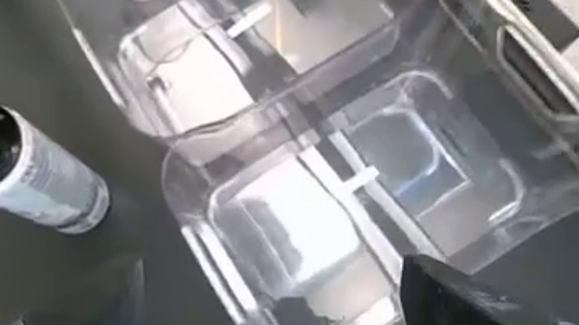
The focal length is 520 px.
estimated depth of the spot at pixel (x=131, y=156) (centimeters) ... 44
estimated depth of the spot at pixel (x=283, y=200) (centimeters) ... 43
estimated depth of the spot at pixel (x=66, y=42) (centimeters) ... 48
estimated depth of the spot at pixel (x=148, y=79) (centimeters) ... 46
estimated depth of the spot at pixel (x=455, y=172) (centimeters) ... 44
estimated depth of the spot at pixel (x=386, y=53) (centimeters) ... 47
